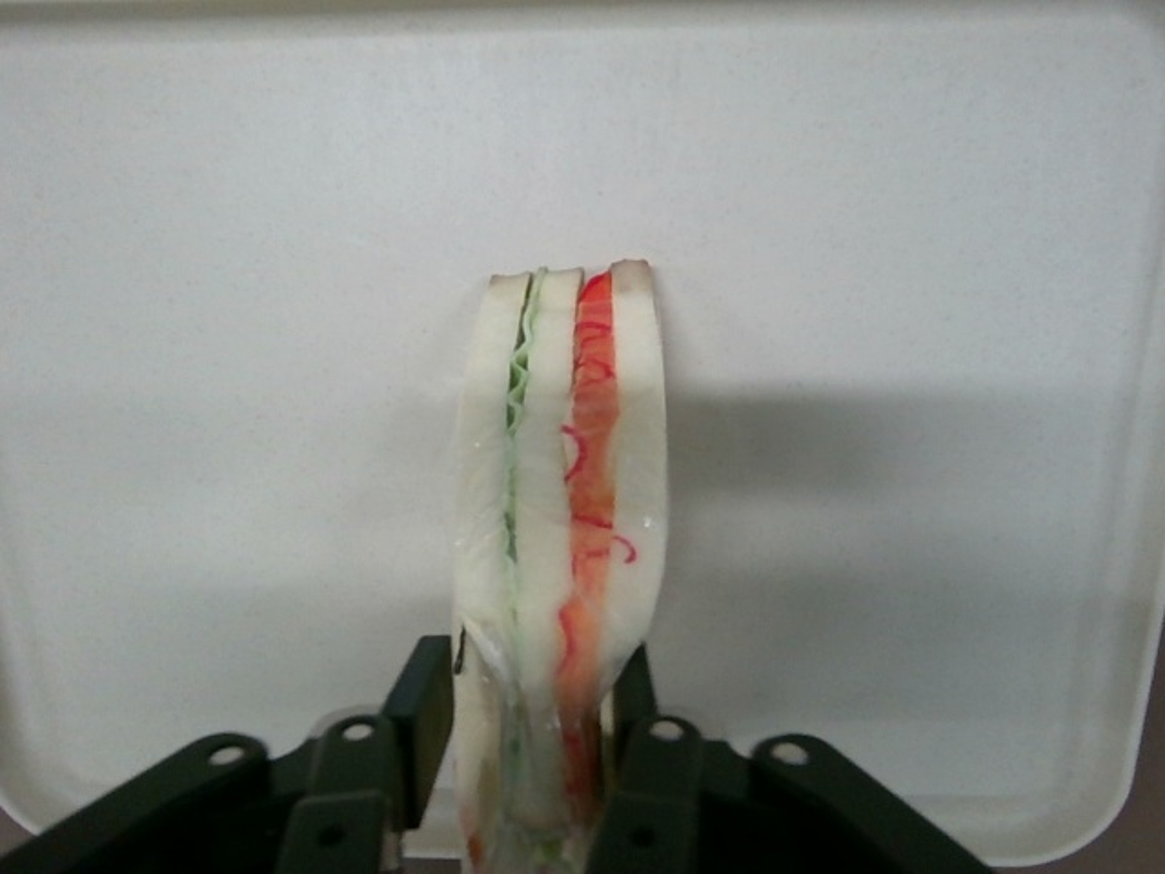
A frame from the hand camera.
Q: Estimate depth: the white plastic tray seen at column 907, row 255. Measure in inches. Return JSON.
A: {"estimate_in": 7.8}
